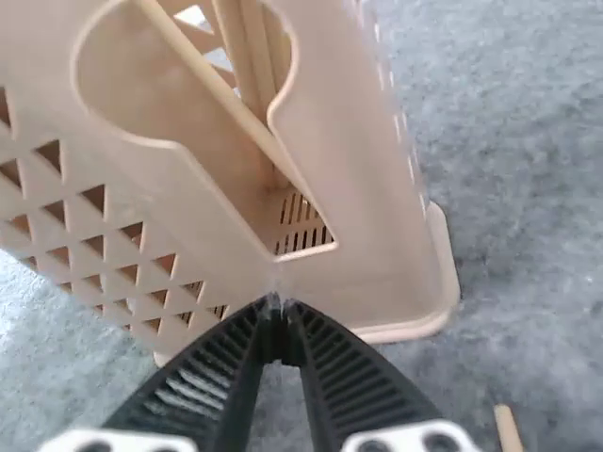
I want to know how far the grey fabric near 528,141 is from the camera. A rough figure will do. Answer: 0.20 metres
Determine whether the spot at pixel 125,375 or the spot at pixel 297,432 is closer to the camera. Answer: The spot at pixel 297,432
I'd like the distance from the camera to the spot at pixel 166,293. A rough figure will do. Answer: 0.16 metres
